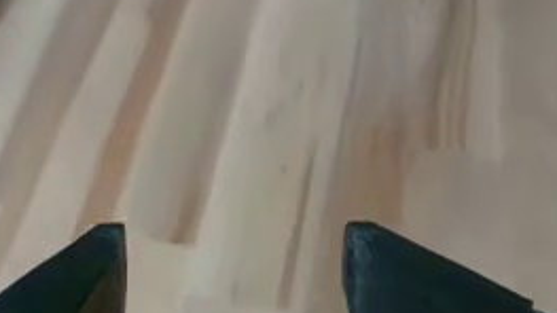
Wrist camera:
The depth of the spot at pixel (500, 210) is 32.8 cm.
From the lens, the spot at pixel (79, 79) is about 37.7 cm away.
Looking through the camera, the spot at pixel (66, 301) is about 7.4 cm away.
